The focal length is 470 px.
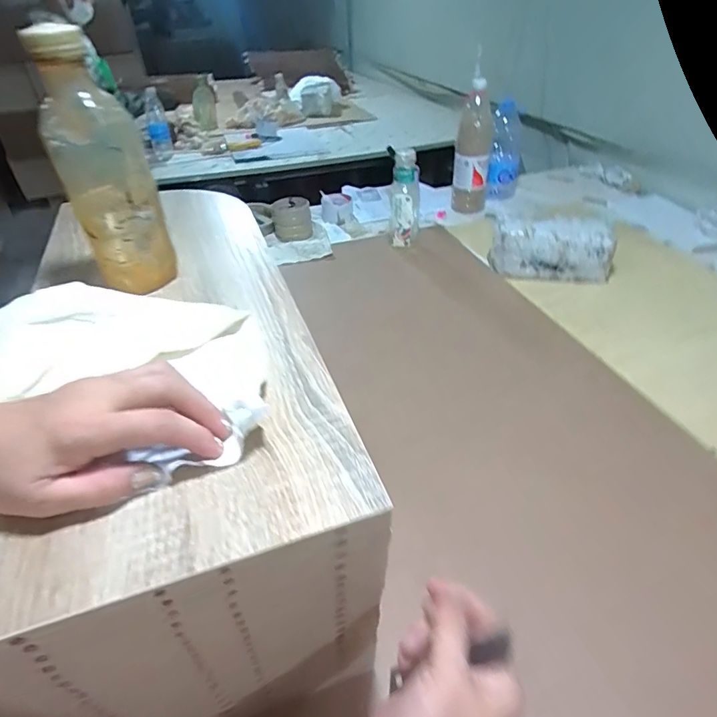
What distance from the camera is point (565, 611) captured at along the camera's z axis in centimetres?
50.8

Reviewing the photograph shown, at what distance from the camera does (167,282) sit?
0.474 meters

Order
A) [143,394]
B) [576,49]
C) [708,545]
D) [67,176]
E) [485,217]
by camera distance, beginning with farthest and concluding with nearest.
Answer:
1. [576,49]
2. [485,217]
3. [708,545]
4. [67,176]
5. [143,394]

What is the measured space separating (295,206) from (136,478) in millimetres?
1048

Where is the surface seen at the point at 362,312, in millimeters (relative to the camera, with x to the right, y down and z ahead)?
(9, -99, 1015)

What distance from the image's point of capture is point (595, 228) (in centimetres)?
92.1

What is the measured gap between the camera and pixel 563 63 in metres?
1.713

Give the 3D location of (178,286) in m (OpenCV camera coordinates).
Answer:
(-0.183, -0.073, 0.484)

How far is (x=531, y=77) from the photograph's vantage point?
1.725 metres

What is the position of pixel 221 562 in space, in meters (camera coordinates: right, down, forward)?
(-0.071, 0.105, 0.245)

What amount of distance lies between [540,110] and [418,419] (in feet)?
5.243

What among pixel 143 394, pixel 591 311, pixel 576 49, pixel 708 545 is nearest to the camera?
pixel 143 394

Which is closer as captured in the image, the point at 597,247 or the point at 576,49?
the point at 597,247

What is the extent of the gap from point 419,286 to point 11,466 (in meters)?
0.871

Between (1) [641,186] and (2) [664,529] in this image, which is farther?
(1) [641,186]

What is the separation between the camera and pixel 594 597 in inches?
19.95

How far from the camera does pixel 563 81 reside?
176.2cm

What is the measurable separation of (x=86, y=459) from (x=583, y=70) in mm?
2109

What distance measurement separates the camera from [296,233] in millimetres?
1177

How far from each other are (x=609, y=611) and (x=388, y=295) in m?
0.699

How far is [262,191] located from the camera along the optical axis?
182.0 cm

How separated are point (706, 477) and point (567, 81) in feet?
5.781

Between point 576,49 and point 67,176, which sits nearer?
point 67,176
